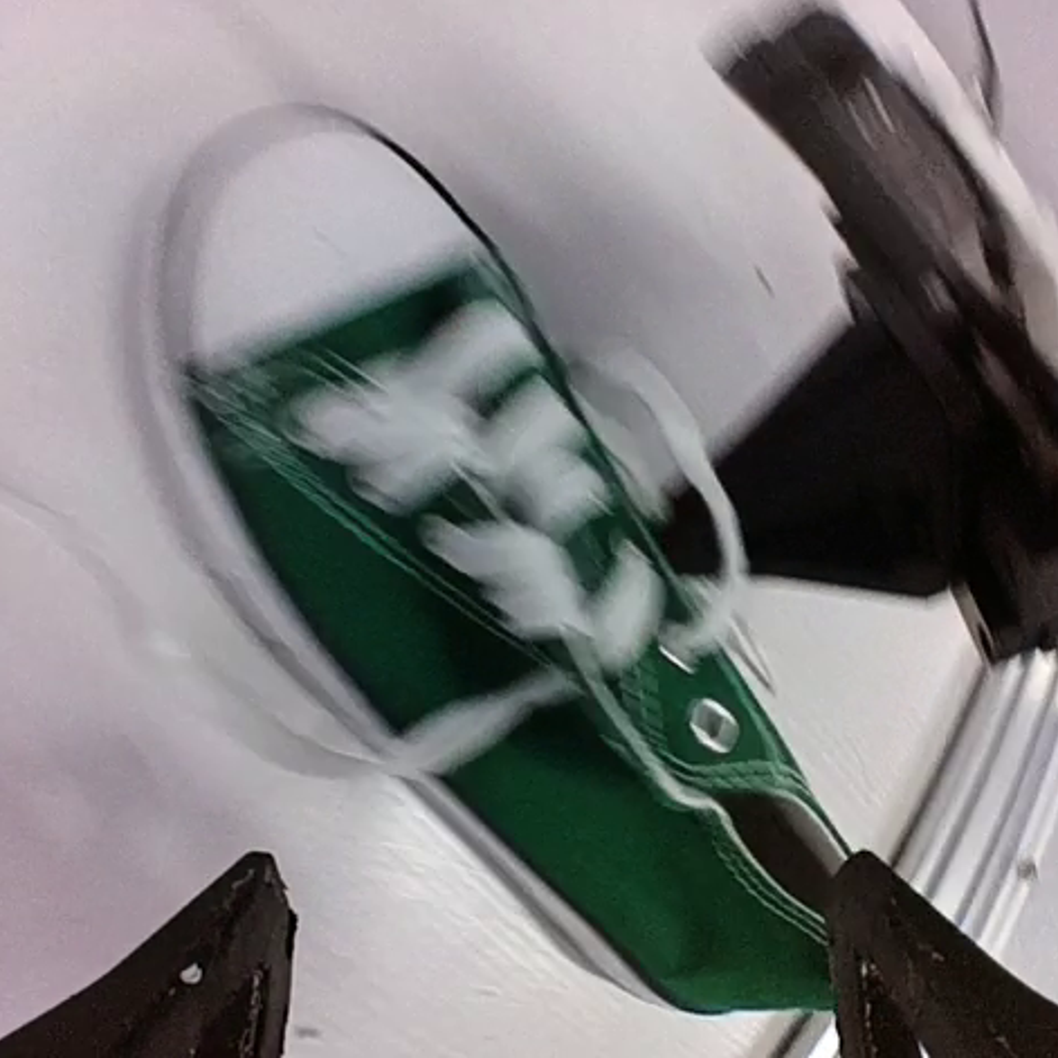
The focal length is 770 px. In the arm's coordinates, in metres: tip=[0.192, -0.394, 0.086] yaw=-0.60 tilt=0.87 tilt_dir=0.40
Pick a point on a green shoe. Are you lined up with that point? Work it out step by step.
Green shoe: pixel (403, 497)
Going straight down, the gripper lands at: (372, 807)
Offset right in the picture ≈ -0.010 m (as if seen from straight overhead; perspective puts the point's pixel right of the landing spot)
Offset up in the picture ≈ 0.063 m
Picture right, in the arm's axes = (cos(yaw), sin(yaw)) = (cos(-0.60), sin(-0.60)) = (0.825, -0.565)
Picture up, in the arm's axes = (-sin(yaw), cos(yaw)) = (0.565, 0.825)
Move = offset right × picture right + offset up × picture up = -0.010 × (0.825, -0.565) + 0.063 × (0.565, 0.825) = (0.027, 0.058) m
Goal = tip + move = (0.192, -0.394) + (0.027, 0.058) = (0.219, -0.336) m
Distance to move = √(0.027² + 0.058²) = 0.064 m
Lined up (within 0.02 m)? 0.064 ≥ 0.02, so no
